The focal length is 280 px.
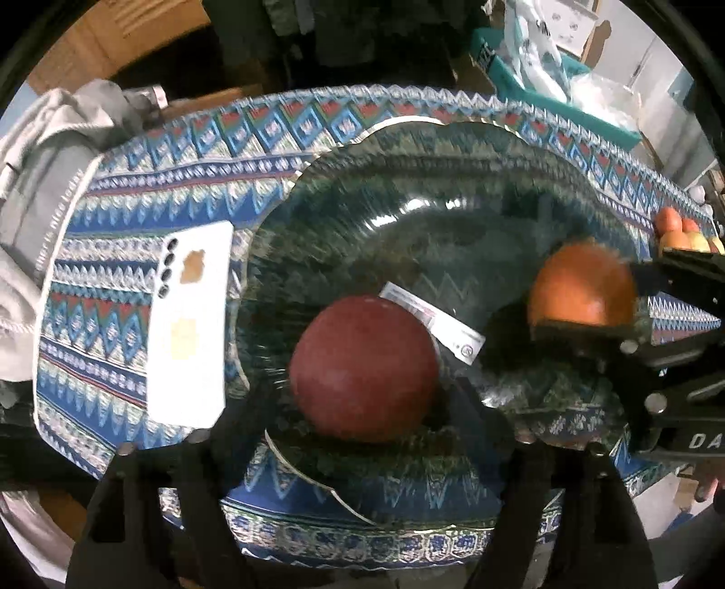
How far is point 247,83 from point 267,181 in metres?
0.512

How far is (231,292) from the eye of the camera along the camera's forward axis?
0.614 ft

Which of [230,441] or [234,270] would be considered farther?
[234,270]

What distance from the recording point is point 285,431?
15.8cm

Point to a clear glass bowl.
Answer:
(408, 181)

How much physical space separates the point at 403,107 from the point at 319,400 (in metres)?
0.257

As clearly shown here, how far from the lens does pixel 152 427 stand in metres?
0.158

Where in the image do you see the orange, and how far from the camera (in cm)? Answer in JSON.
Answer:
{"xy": [582, 286], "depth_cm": 8.5}

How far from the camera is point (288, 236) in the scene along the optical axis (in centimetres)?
18.7

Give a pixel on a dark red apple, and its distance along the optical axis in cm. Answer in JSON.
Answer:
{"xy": [363, 367], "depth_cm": 10.6}

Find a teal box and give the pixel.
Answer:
(544, 91)

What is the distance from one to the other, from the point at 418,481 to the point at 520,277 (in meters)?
0.151

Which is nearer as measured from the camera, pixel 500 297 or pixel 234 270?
pixel 500 297

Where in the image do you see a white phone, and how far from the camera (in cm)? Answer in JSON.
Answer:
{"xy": [190, 326], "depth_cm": 17.7}

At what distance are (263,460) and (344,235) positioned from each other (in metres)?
0.162

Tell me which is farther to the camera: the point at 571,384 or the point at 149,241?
the point at 149,241

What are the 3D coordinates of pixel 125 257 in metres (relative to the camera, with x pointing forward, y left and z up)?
(0.201, 0.235, 0.048)

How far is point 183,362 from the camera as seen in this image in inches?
6.65

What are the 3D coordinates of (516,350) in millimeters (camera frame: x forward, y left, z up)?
(160, -102, -30)

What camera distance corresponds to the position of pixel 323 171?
169 millimetres

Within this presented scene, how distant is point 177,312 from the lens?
180mm

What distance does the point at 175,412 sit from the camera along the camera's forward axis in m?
0.159
